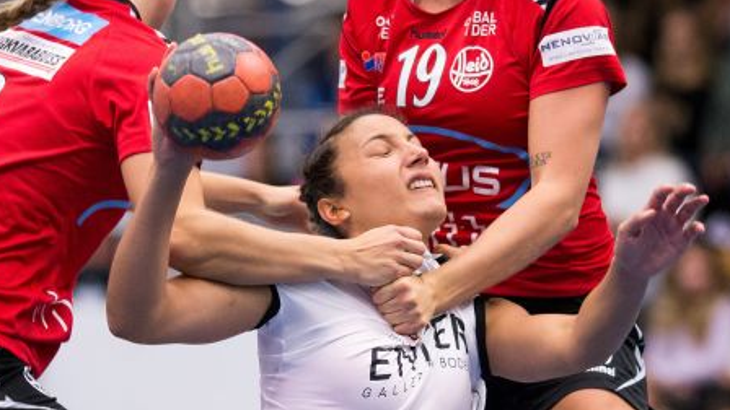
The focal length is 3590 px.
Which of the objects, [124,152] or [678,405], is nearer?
[124,152]

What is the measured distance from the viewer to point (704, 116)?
20467 mm

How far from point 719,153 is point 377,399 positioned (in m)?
11.5

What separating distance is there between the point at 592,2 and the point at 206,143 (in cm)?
216

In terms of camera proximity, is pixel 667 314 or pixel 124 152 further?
pixel 667 314

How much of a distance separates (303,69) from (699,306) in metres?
4.56

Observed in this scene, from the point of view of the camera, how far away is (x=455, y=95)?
9.72 m

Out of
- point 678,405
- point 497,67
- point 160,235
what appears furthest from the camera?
point 678,405

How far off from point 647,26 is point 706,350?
2852mm

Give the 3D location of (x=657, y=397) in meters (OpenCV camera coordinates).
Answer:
(1.49, 0.99, 18.38)

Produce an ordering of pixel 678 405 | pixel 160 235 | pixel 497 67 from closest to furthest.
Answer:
pixel 160 235 → pixel 497 67 → pixel 678 405

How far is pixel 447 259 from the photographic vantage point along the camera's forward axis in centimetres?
966

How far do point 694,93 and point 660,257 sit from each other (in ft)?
40.5

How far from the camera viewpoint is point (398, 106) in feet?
32.4

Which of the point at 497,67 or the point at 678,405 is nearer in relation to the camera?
the point at 497,67

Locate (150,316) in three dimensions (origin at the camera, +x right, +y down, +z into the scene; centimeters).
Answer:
(-49, 26, 828)

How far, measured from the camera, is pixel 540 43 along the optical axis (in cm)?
952

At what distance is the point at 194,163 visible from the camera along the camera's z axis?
26.3 feet

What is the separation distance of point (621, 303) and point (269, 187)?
1.86 meters

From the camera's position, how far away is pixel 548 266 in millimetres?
9993

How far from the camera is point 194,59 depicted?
772cm

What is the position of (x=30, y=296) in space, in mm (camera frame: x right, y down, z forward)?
(-804, 221, 8622)

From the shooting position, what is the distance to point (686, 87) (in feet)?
67.5
